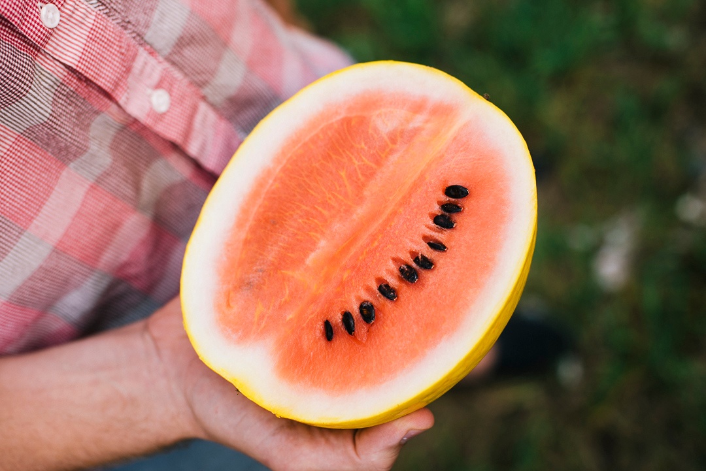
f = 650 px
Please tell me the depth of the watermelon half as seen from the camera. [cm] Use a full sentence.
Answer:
The estimated depth of the watermelon half from the camera is 30.2 cm.
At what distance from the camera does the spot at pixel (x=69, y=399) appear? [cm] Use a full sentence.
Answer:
The depth at the spot at pixel (x=69, y=399) is 30.9 cm.
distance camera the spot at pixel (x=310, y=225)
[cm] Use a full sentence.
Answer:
The distance from the camera to the spot at pixel (x=310, y=225) comes out to 30.8 cm.
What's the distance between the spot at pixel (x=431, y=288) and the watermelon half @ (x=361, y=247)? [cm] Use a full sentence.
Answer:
As the crow flies, the spot at pixel (x=431, y=288) to the watermelon half @ (x=361, y=247) is 3.9 cm.
